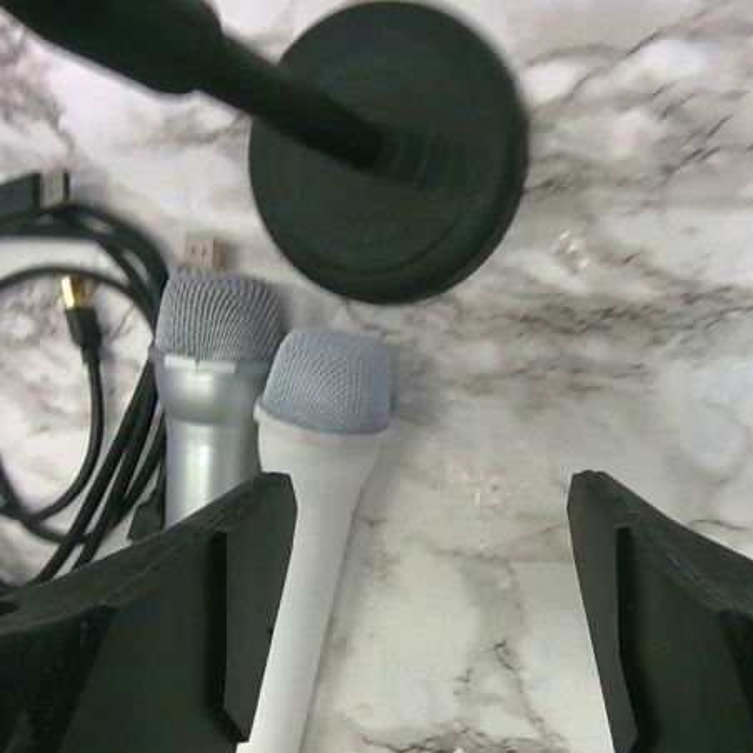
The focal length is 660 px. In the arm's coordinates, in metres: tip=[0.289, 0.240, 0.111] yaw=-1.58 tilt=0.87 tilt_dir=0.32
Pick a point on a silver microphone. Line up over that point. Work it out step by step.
Silver microphone: pixel (217, 334)
Spot straight below the gripper: (537, 438)
Error right in the image ≈ -0.105 m
Error up in the image ≈ 0.040 m
Image right, in the arm's axes = (cos(yaw), sin(yaw)) = (cos(-1.58), sin(-1.58)) = (-0.009, -1.000)
Image up, in the arm's axes = (-sin(yaw), cos(yaw)) = (1.000, -0.009)
Move = error right × image right + error up × image up = -0.105 × (-0.009, -1.000) + 0.040 × (1.000, -0.009) = (0.041, 0.105) m
New position = tip + move = (0.289, 0.240) + (0.041, 0.105) = (0.330, 0.345) m
Distance to move = √(0.041² + 0.105²) = 0.113 m
Lined up before the move (within 0.02 m)? 0.113 ≥ 0.02, so no
